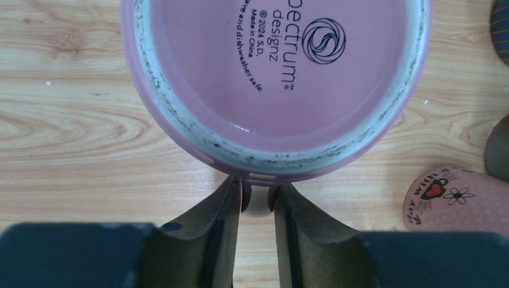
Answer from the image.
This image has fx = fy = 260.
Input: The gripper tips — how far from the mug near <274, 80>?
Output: 7.0 centimeters
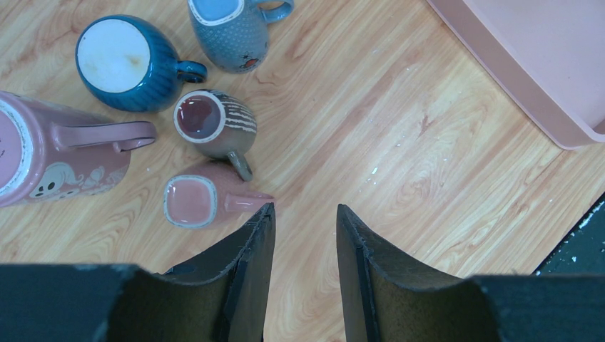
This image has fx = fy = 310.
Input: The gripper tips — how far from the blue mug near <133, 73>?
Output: 21.5 centimeters
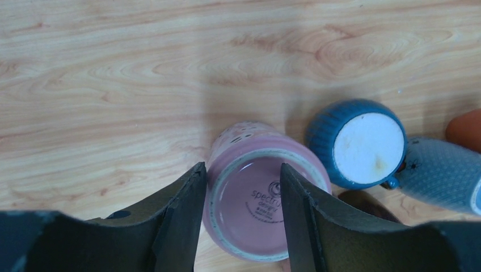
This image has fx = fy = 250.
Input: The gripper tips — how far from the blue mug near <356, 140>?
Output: 11.2 centimeters
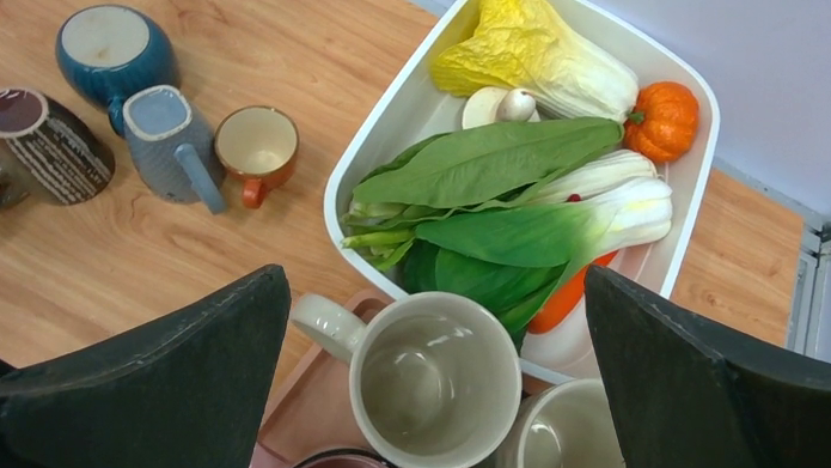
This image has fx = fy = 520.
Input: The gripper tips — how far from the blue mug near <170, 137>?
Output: 29.2 centimeters
